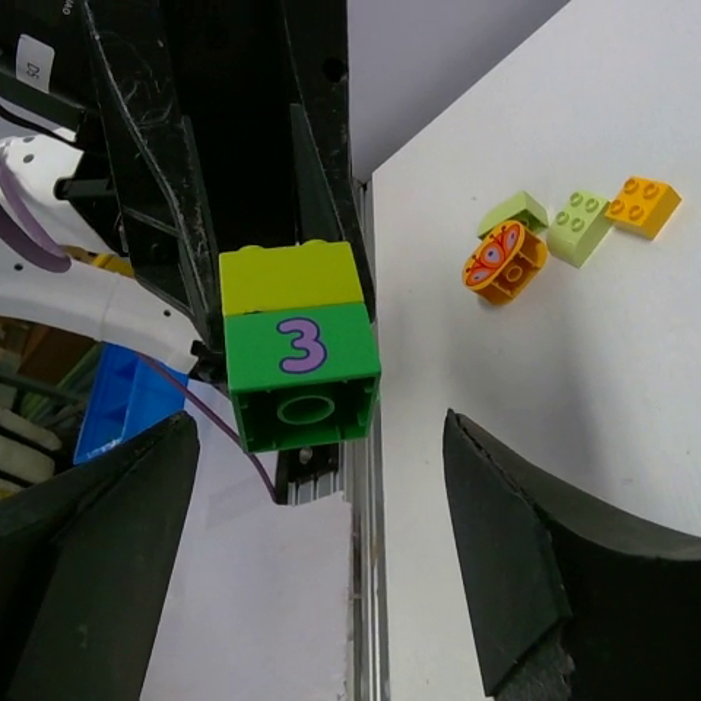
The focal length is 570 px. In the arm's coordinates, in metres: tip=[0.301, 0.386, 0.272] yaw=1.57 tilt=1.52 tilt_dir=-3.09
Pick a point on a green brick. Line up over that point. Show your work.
Green brick: pixel (294, 400)
Going straight down, the gripper lands at: (694, 586)
Error right in the image ≈ 0.014 m (measured in the arm's xy plane; from this camera angle, the point appears left of the landing spot)
Error up in the image ≈ -0.007 m (measured in the arm's xy plane; from this camera angle, the point appears above the landing spot)
Image right, in the arm's axes = (cos(yaw), sin(yaw)) = (cos(1.57), sin(1.57)) = (0.001, 1.000)
Image up, in the arm's axes = (-sin(yaw), cos(yaw)) = (-1.000, 0.001)
Move = error right × image right + error up × image up = 0.014 × (0.001, 1.000) + (-0.007) × (-1.000, 0.001) = (0.007, 0.014) m
New position = tip + move = (0.301, 0.386) + (0.007, 0.014) = (0.308, 0.400) m
Length of the move = √(0.007² + 0.014²) = 0.016 m
Lined up before the move (within 0.02 m)? 0.016 < 0.02, so yes
